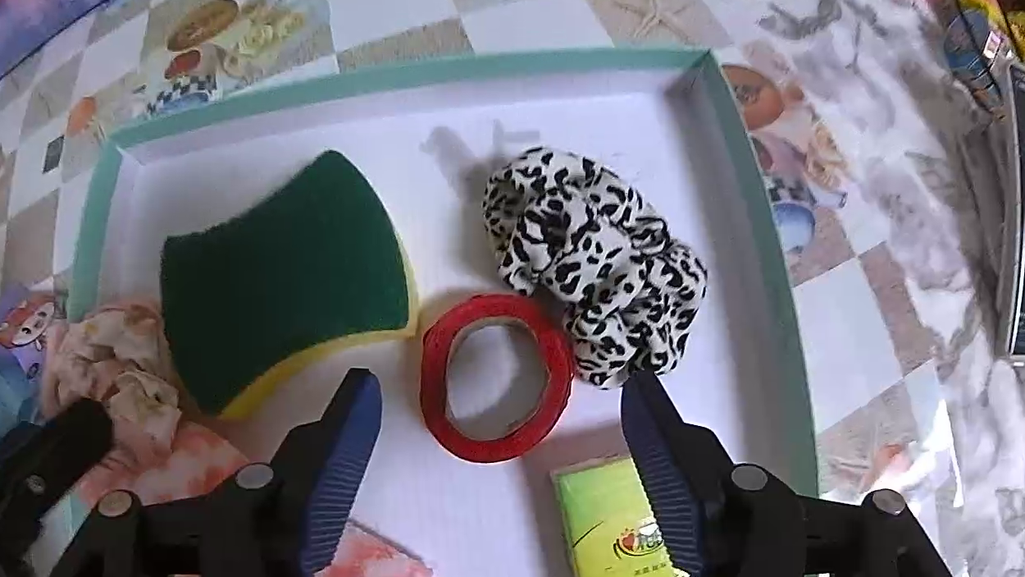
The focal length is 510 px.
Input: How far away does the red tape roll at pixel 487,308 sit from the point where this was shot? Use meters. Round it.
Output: 0.17
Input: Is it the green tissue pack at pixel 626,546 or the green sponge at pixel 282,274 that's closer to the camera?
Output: green tissue pack
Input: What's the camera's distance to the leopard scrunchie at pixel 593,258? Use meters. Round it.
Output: 0.15
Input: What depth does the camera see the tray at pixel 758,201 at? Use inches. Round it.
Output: 7
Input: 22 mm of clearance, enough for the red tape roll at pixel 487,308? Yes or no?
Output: No.
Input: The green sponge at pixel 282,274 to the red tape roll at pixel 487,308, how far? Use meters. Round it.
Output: 0.07
